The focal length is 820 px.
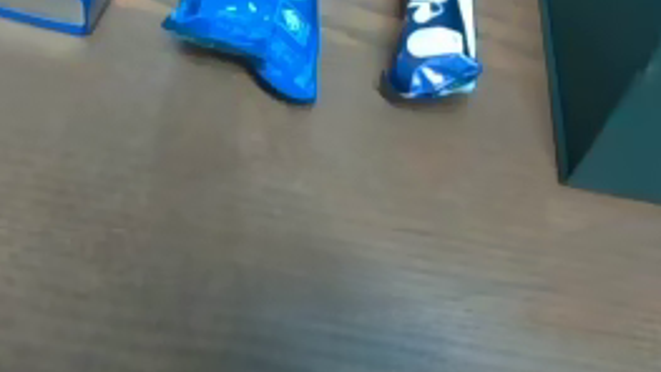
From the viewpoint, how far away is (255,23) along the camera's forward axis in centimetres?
26.8

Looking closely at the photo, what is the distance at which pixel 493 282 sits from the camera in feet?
0.849

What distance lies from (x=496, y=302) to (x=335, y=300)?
5.0 centimetres

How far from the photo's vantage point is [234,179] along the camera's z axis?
0.265 m

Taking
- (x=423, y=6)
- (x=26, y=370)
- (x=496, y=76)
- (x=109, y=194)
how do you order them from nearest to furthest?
(x=26, y=370), (x=109, y=194), (x=423, y=6), (x=496, y=76)

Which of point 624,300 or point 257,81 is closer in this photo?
point 624,300

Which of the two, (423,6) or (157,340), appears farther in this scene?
(423,6)

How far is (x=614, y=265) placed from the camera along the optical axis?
10.67 inches

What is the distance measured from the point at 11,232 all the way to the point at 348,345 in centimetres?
10.4

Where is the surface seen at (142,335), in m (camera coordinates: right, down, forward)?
(-0.052, 0.041, 0.229)

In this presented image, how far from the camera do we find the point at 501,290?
25.8 cm

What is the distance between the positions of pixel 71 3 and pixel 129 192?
0.243 feet

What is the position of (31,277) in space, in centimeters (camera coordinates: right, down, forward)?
(-8.5, 2.6, 23.3)

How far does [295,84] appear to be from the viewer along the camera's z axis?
0.277 meters

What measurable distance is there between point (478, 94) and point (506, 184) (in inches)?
1.64

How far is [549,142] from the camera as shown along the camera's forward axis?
11.78 inches

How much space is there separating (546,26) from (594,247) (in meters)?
0.107

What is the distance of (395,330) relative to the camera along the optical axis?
0.799 ft

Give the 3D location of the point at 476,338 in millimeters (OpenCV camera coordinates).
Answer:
(43, 44, 246)

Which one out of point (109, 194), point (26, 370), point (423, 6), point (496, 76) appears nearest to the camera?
point (26, 370)

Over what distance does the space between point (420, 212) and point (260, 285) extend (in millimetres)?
60

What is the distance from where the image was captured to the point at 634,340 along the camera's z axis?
10.06 inches
